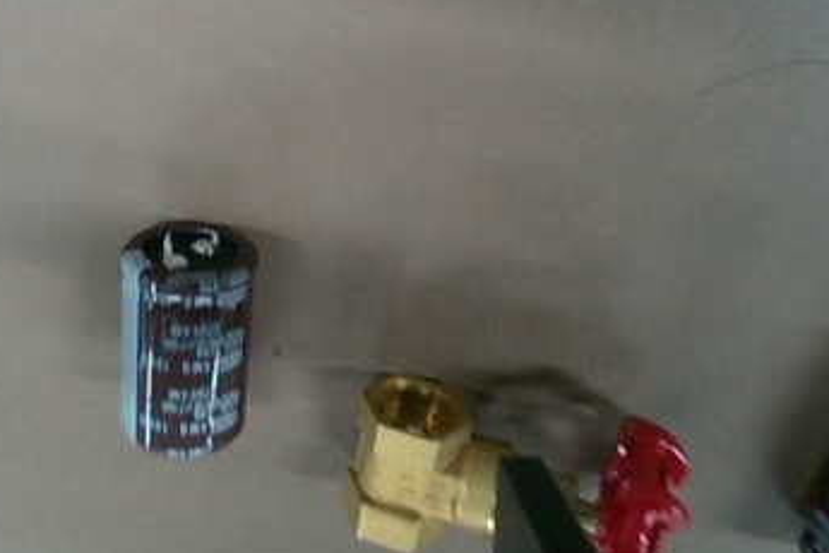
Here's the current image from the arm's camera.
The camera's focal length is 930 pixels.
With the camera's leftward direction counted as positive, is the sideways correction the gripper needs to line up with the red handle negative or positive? negative
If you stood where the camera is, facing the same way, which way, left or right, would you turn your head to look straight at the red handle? right
